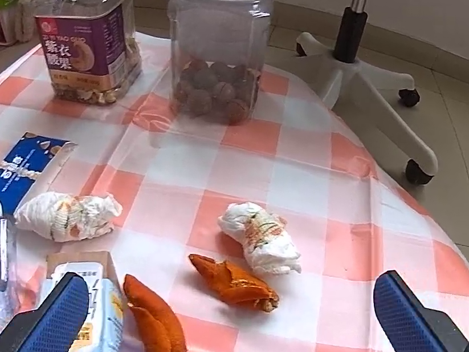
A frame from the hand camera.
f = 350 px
The smaller tissue near (269,250) width?
A. 40 mm
B. 79 mm
C. 20 mm
A
Determine the length of the smaller tissue near (269,250).
A. 65 mm
B. 10 mm
C. 35 mm
D. 19 mm
A
What's the z-distance of the smaller tissue near (269,250) from the camera?
A. 170 mm
B. 242 mm
C. 119 mm
D. 344 mm
B
